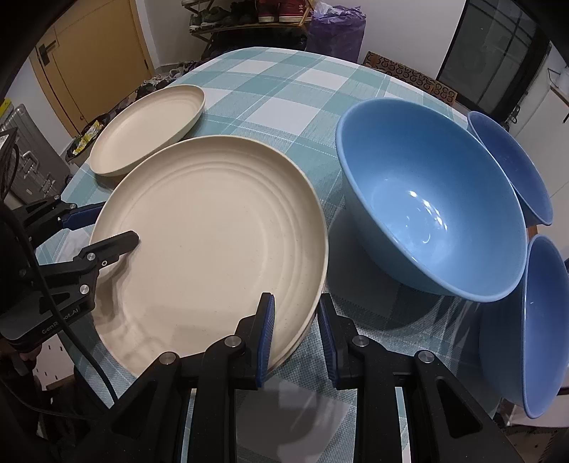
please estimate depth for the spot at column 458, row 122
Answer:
Close to 292 mm.
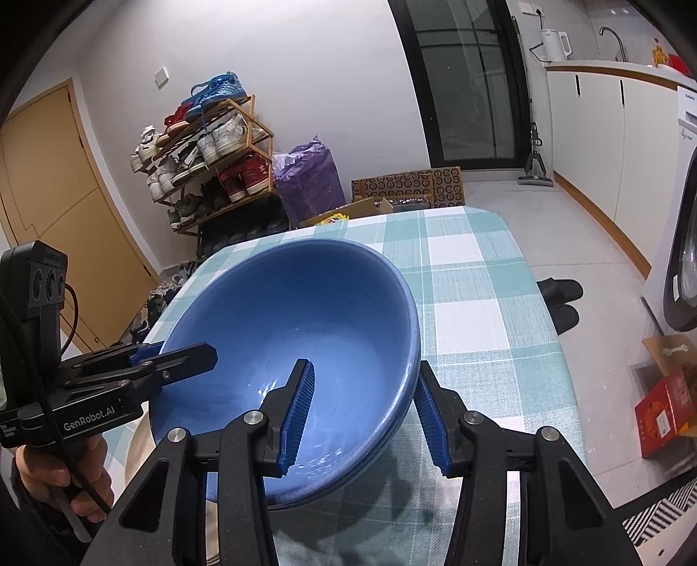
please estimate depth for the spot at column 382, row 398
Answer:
Close to 142 mm.
